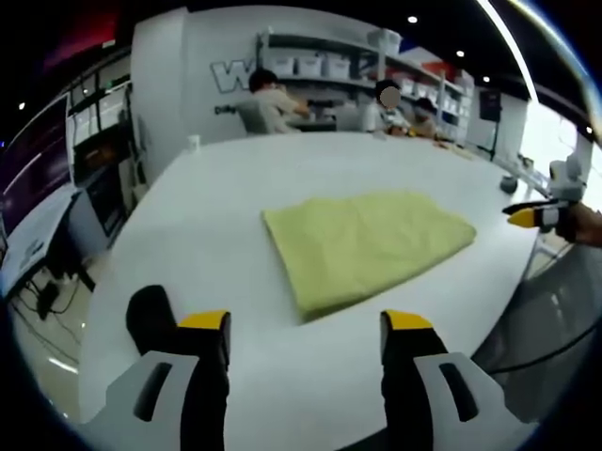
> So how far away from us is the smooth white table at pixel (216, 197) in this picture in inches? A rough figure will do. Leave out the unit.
17
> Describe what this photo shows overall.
A wide-angle view shows two dark gripper fingers with yellow tips in front of a yellow-green cloth. Another yellow-tipped gripper reaches in from the right. People are sitting in the background near racks holding pale bins.
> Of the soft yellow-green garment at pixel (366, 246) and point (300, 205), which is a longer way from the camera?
point (300, 205)
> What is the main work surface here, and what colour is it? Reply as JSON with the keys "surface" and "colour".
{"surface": "table", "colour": "white"}
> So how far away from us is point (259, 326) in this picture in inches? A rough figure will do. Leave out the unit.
7
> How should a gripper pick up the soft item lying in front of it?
Pinch it gently by an edge or corner and lift slowly so it doesn't bunch up.
